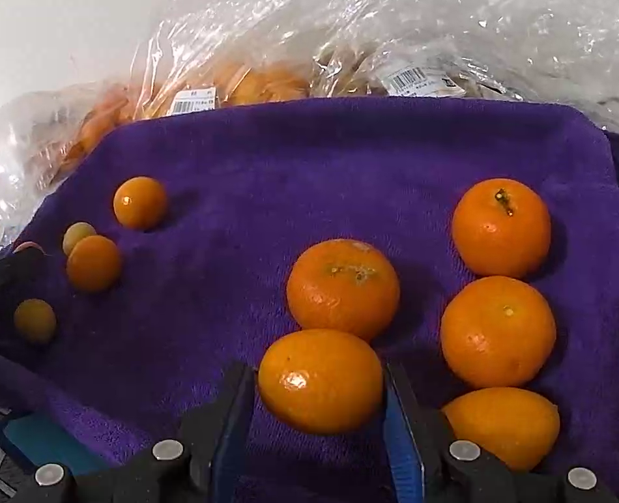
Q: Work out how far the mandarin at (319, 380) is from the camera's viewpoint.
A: It's roughly 0.10 m from the lens.
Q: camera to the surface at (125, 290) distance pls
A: 0.20 m, roughly.
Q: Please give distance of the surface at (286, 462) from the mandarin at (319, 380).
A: About 0.05 m, straight-line.
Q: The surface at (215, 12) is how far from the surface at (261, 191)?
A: Estimated: 0.19 m.
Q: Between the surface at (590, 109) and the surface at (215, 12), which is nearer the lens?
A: Should be the surface at (590, 109).
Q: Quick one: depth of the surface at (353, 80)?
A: Looks like 0.25 m.
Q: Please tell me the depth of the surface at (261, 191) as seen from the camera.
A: About 0.23 m.
